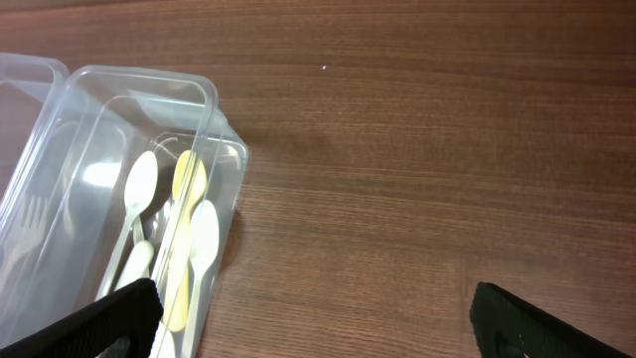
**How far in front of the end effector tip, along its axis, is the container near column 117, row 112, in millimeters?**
It's 217 mm.

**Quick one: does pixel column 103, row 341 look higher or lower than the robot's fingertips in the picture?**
Pixel column 103, row 341 is lower in the picture.

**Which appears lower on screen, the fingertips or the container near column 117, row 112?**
In the photo, the fingertips appear lower than the container near column 117, row 112.

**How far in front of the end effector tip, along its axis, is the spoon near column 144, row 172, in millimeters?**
It's 206 mm.

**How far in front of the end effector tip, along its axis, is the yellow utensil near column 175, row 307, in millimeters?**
It's 128 mm.

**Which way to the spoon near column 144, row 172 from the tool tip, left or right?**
Easy: left.

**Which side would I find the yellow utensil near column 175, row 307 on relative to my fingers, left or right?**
Left, that's it.

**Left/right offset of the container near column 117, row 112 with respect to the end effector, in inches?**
Around 7.2 in to the left.

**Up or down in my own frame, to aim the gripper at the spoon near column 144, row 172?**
Move the gripper down.

